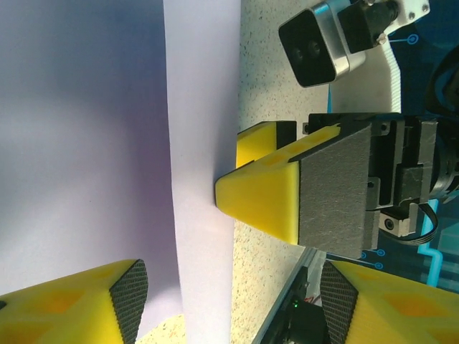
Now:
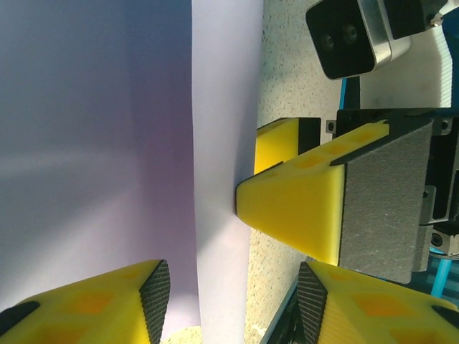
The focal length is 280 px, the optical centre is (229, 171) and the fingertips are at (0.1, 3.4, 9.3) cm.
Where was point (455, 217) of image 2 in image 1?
[399, 203]
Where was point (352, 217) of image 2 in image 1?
[307, 204]
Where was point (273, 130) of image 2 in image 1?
[253, 133]
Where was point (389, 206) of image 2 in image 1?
[338, 194]
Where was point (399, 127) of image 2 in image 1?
[346, 129]
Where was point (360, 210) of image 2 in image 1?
[313, 198]
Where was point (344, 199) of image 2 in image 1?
[300, 189]
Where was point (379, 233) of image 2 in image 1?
[331, 216]
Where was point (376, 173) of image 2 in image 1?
[326, 168]
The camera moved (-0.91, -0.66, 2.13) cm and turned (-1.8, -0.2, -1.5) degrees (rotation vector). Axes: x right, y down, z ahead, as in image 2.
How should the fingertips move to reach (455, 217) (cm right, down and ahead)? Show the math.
In image 1: (399, 203)
Lens distortion: small
Corrected for the turn = (399, 203) rotated by (1.8, 0.2, 1.5) degrees = (399, 199)
Shift in x = 399 − 455 = -56 px
Pixels from centre = 399 − 229 = 170 px
Depth = (focal length × move right − pixels from centre × move ahead) / shift = (280 × (-0.91) − 170 × 2.13) / (-56) = (-254.8 − 362.1) / (-56) = -616.9 / (-56) = 11.0 cm
Right of the camera = (x − centre x) × depth / focal length = (455 − 229) × 11.0 / 280 = 8.9 cm
Down from the camera = (y − centre y) × depth / focal length = (217 − 171) × 11.0 / 280 = 1.8 cm
Offset = (right, down, depth) − fingertips = (8.9, 1.8, 11.0) − (0.1, 3.4, 9.3) = (8.8, -1.6, 1.7) cm
Is that point where the fingertips would close? no
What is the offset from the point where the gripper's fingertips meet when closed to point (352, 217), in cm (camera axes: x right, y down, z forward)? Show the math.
In image 1: (307, 204)
Lens distortion: small
Corrected for the turn = (307, 204) rotated by (1.8, 0.2, 1.5) degrees = (307, 197)
Shift in x = 307 − 352 = -45 px
Pixels from centre = 307 − 229 = 78 px
Depth = (focal length × move right − pixels from centre × move ahead) / shift = (280 × (-0.91) − 78 × 2.13) / (-45) = (-254.8 − 166.14) / (-45) = -420.94 / (-45) = 9.4 cm
Right of the camera = (x − centre x) × depth / focal length = (352 − 229) × 9.4 / 280 = 4.1 cm
Down from the camera = (y − centre y) × depth / focal length = (217 − 171) × 9.4 / 280 = 1.5 cm
Offset = (right, down, depth) − fingertips = (4.1, 1.5, 9.4) − (0.1, 3.4, 9.3) = (4.0, -1.9, 0.1) cm
Is that point where the fingertips would close? maybe
